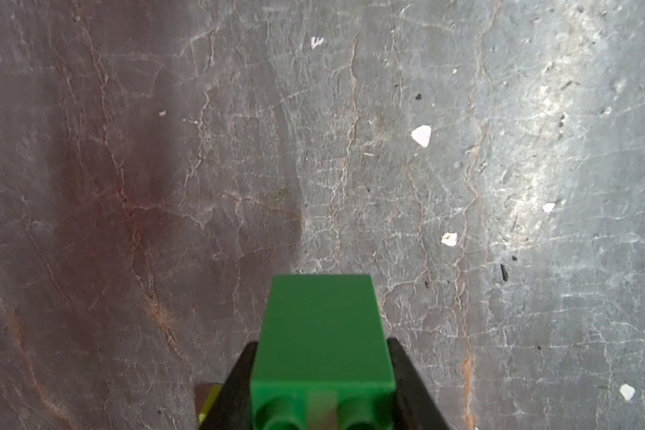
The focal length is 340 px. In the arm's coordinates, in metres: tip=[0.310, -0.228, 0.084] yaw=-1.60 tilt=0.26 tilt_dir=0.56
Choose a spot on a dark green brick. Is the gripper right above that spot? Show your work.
Dark green brick: at (320, 325)
Spot straight below the gripper: (322, 357)
Offset right in the picture ≈ 0.001 m
Offset up in the picture ≈ 0.014 m
Picture right, in the arm's axes = (cos(yaw), sin(yaw)) = (cos(-1.60), sin(-1.60)) = (-0.029, -1.000)
Picture up, in the arm's axes = (-sin(yaw), cos(yaw)) = (1.000, -0.029)
Move = offset right × picture right + offset up × picture up = 0.001 × (-0.029, -1.000) + 0.014 × (1.000, -0.029) = (0.014, -0.001) m
Target = tip + move = (0.310, -0.228) + (0.014, -0.001) = (0.324, -0.229) m
Length of the move = √(0.014² + (-0.001)²) = 0.014 m
Lined up (within 0.02 m)? 0.014 < 0.02, so yes
